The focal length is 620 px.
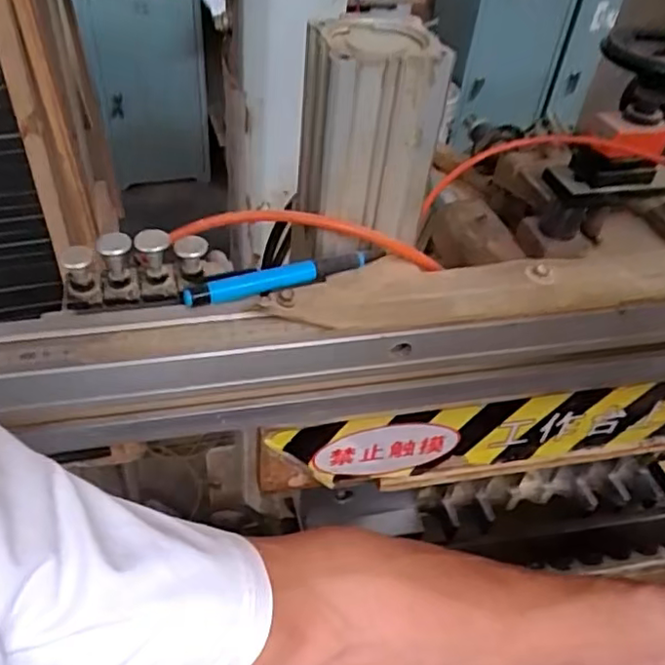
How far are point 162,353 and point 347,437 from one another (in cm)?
14.9

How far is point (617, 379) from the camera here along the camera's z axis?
458mm

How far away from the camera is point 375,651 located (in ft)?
1.097

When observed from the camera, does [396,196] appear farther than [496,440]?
No

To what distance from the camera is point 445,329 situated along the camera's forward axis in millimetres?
375

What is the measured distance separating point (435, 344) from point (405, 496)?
222 mm

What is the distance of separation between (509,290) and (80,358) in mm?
252

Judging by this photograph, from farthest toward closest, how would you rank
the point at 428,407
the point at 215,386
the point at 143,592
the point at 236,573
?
1. the point at 428,407
2. the point at 215,386
3. the point at 236,573
4. the point at 143,592

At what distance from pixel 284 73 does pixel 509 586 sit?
104.0cm

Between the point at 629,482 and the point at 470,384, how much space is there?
0.298 metres

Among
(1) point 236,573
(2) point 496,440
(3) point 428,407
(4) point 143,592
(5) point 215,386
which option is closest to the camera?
(4) point 143,592

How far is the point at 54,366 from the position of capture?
32.6 centimetres

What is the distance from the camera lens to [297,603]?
12.35 inches

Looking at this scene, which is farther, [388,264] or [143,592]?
[388,264]

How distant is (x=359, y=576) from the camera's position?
338 mm

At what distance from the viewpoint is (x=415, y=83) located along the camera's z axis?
32.9cm

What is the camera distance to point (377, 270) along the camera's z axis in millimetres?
390

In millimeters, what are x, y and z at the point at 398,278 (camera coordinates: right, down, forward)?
(39, -33, 385)

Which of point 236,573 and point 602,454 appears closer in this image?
point 236,573

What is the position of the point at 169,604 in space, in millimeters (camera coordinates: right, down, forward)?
(-69, 114, 253)

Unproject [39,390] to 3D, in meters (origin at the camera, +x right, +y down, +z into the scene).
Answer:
(-0.164, 0.032, 0.333)

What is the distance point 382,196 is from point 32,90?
0.407 m

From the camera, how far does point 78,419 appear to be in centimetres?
35.8
